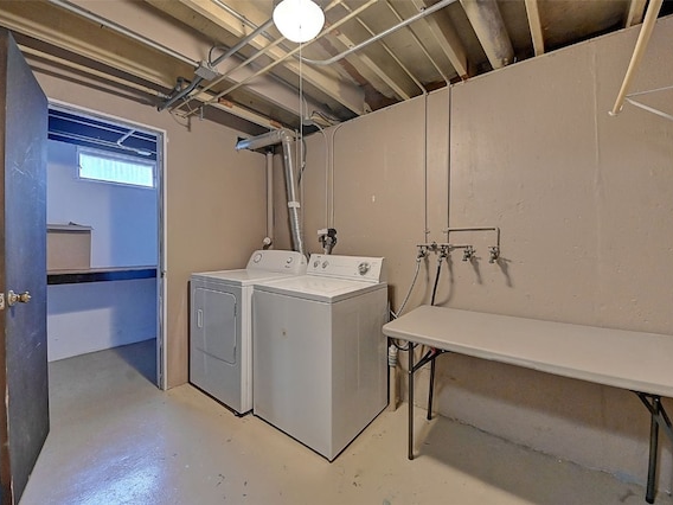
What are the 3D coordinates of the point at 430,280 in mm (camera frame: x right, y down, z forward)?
(699, 203, 2146)

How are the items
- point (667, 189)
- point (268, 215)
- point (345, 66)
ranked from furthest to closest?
1. point (268, 215)
2. point (345, 66)
3. point (667, 189)

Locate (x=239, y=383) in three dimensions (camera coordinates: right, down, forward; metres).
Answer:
(-0.69, 0.94, 2.13)

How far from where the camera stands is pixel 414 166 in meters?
2.21

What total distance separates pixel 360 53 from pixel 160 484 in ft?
8.90

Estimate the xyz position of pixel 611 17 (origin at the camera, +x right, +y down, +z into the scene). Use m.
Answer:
(1.59, -1.36, 1.64)

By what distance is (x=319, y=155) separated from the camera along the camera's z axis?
279 cm

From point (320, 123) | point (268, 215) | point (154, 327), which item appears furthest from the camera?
point (154, 327)

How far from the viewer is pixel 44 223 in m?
1.85

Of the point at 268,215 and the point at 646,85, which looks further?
the point at 268,215

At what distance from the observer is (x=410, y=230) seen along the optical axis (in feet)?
7.36

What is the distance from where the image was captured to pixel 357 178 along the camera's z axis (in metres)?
2.52

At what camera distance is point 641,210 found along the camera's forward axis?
145cm

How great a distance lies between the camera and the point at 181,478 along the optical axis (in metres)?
1.60

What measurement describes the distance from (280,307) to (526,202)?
167 centimetres

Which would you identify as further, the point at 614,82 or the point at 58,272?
the point at 58,272

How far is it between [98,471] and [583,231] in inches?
117

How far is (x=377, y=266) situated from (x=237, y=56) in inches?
69.5

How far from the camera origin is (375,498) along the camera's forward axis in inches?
57.1

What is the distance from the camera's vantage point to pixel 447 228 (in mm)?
2068

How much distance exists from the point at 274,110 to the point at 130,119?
1.20 meters

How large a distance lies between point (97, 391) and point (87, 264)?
4.95 ft

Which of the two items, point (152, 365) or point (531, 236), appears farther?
point (152, 365)
